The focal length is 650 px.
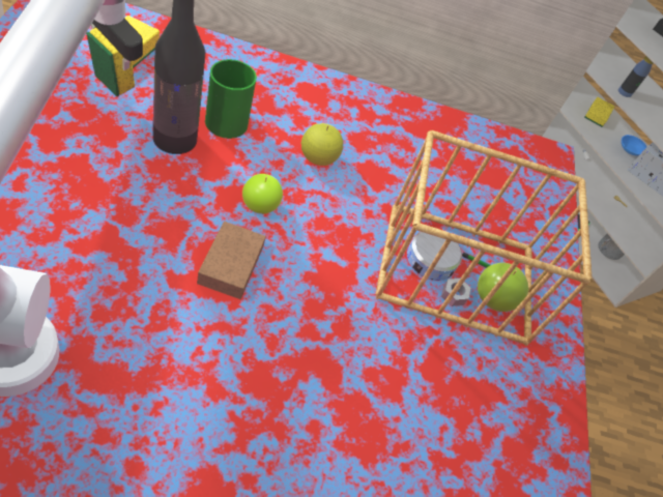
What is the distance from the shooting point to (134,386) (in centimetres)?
83.8

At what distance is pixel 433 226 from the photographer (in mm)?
1136

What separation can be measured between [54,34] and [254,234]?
16.38 inches

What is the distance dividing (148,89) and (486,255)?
672mm

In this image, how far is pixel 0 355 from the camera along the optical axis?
2.469 feet

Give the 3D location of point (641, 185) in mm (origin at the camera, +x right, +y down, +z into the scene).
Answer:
(932, -189, 1995)

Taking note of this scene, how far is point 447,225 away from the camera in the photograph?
1.137 meters

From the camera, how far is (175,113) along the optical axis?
102.3 centimetres

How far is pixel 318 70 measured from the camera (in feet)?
4.333

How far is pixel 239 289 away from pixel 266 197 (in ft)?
0.544

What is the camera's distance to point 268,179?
1030 millimetres

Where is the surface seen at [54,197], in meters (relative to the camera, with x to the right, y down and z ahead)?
(-0.427, -0.079, 0.985)

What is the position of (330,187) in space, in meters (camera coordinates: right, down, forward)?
(-0.001, -0.106, 1.133)

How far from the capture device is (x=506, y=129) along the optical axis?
4.415 feet

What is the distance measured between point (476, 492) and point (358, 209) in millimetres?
485

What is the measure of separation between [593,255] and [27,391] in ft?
6.293

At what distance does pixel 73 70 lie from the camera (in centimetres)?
115.8
